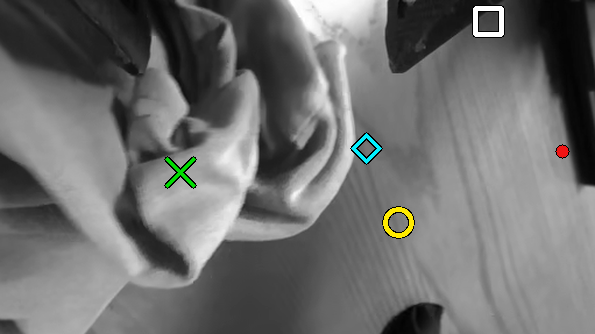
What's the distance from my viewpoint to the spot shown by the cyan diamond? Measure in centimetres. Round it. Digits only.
26

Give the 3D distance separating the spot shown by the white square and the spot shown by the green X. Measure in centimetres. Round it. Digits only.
29

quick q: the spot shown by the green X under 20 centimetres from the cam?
Yes

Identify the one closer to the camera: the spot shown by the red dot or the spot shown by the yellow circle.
spot shown by the yellow circle

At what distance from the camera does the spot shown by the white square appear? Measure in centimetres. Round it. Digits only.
30

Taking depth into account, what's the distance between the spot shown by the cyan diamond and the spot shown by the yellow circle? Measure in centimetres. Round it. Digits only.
6

